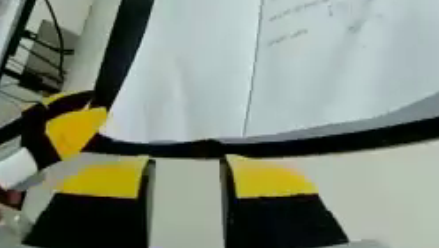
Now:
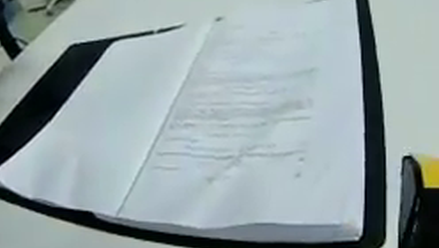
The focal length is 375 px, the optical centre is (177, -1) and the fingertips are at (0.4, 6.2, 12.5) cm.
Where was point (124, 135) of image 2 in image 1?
[224, 18]
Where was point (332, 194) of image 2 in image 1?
out of view
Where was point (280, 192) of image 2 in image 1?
out of view
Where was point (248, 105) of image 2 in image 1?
out of view
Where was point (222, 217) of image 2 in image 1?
[394, 90]
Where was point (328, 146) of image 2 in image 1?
out of view
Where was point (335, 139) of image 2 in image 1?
out of view
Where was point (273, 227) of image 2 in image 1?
out of view
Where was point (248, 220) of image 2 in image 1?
out of view
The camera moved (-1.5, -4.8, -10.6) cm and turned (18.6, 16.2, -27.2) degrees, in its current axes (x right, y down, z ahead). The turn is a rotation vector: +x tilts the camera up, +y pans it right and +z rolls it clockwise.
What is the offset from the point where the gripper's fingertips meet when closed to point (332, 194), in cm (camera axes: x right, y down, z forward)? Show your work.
In image 1: out of view, so can't triangulate
Estimated depth ~ 20.6 cm
Right of the camera ~ 10.1 cm
Down from the camera ~ 12.8 cm
From the fingertips = (right, down, depth) - fingertips = (10.1, 12.8, 20.6) - (0.4, 6.2, 12.5) = (9.7, 6.6, 8.1) cm
If I closed now, would that point be between the fingertips? no
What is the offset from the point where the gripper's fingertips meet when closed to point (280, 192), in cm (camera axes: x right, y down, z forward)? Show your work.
In image 1: out of view, so can't triangulate
Estimated depth ~ 22.7 cm
Right of the camera ~ 7.1 cm
Down from the camera ~ 13.3 cm
From the fingertips = (right, down, depth) - fingertips = (7.1, 13.3, 22.7) - (0.4, 6.2, 12.5) = (6.7, 7.1, 10.2) cm
If I closed now, would that point be between the fingertips? no
